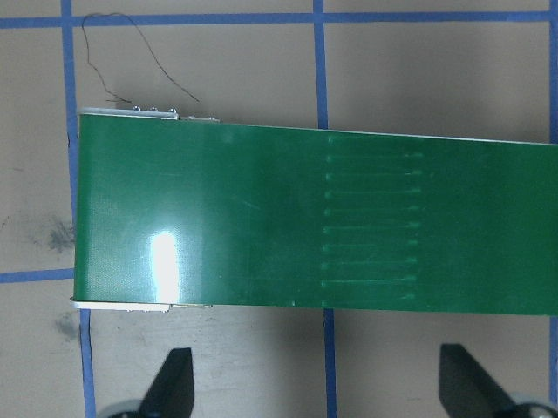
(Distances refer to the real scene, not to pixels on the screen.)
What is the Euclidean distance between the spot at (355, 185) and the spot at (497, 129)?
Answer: 0.189 m.
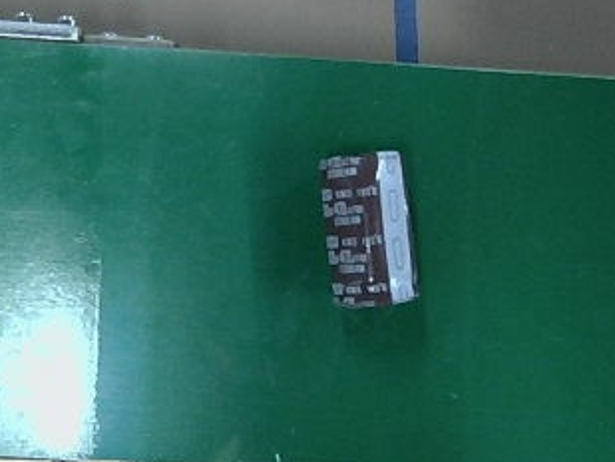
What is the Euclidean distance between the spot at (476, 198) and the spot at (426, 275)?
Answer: 0.035 m.
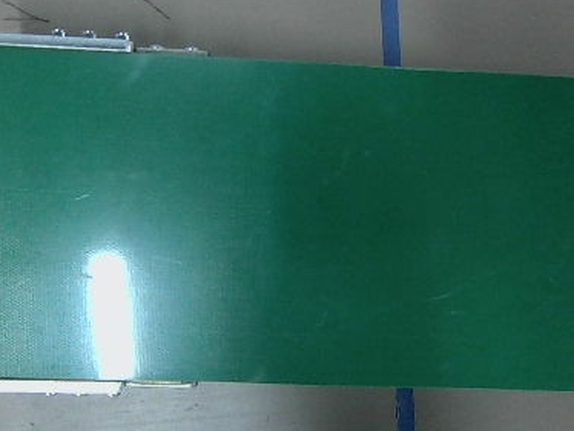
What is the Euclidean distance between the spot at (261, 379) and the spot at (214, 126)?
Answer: 0.120 m.
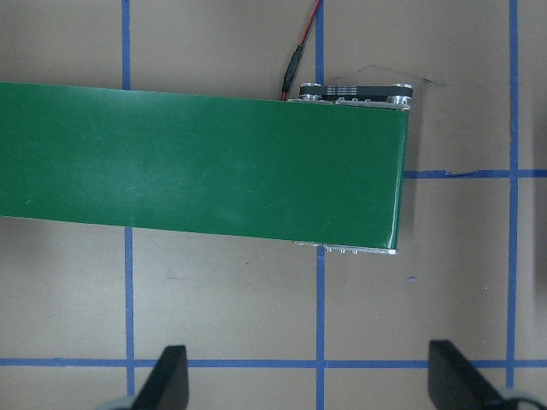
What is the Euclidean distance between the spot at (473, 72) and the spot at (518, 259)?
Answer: 0.241 m.
